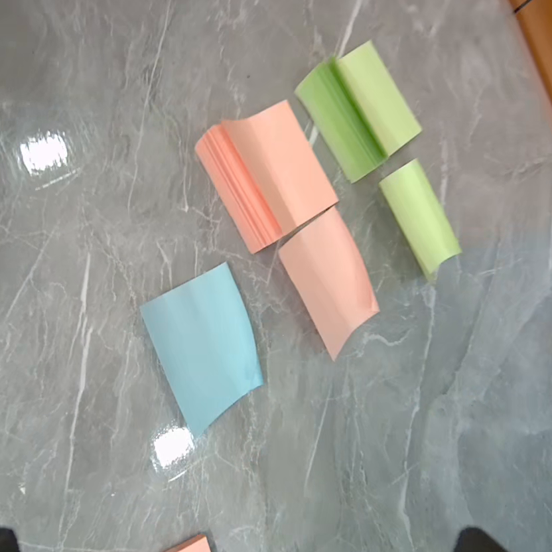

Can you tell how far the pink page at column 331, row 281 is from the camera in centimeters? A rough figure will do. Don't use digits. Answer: thirty-one centimetres
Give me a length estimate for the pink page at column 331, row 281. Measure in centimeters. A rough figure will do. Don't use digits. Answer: eight centimetres
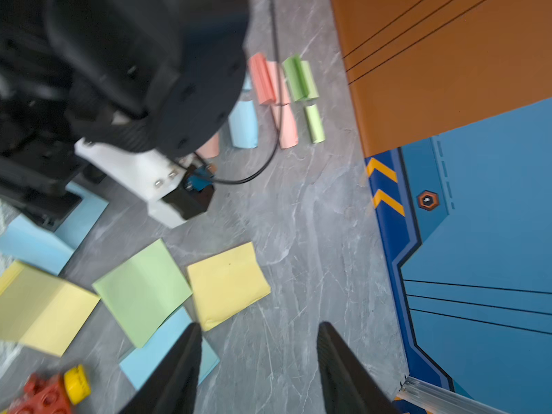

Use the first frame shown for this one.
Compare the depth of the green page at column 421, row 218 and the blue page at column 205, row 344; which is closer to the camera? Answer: the blue page
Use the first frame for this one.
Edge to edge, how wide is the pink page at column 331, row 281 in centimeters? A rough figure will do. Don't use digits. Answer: five centimetres
